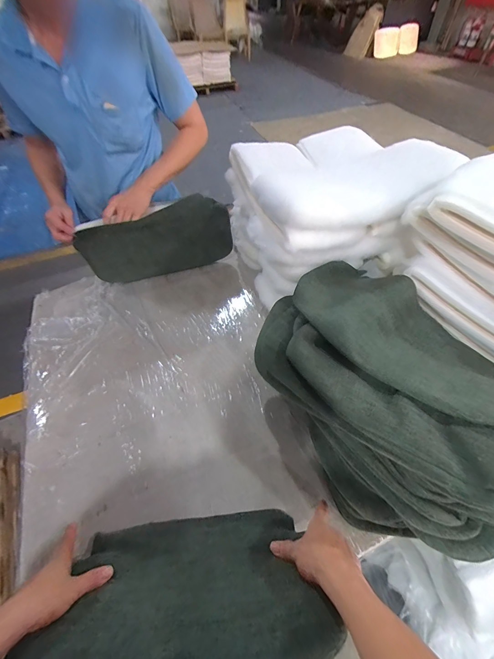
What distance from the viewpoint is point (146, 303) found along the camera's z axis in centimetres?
91.5

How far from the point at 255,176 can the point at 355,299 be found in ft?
1.301

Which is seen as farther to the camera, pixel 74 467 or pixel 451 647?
pixel 451 647

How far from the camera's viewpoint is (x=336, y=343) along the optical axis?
0.545 metres

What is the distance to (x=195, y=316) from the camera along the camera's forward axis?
0.907 metres

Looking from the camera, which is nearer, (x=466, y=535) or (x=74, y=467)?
(x=466, y=535)

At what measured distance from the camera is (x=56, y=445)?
0.648m

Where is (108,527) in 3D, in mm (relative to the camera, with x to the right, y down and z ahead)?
(-274, 390, 566)

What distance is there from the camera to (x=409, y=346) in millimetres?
571

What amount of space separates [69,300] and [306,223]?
0.798 metres

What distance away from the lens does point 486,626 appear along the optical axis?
0.760 metres

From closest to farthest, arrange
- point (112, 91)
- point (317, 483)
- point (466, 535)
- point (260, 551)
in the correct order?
point (466, 535)
point (260, 551)
point (317, 483)
point (112, 91)

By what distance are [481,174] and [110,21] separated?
82.7 centimetres

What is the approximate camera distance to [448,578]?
0.869 m

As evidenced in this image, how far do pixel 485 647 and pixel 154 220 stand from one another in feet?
5.063

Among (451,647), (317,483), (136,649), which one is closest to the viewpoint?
(136,649)

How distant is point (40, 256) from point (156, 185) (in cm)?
186.0

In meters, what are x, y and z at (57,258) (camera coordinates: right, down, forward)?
(-1.431, -0.536, 2.168)

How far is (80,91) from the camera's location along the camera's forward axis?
2.140 feet

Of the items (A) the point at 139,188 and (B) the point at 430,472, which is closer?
(B) the point at 430,472

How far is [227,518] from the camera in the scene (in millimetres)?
565

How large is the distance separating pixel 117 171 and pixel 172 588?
0.911m

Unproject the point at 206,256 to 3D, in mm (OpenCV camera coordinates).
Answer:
(-139, -250, 979)
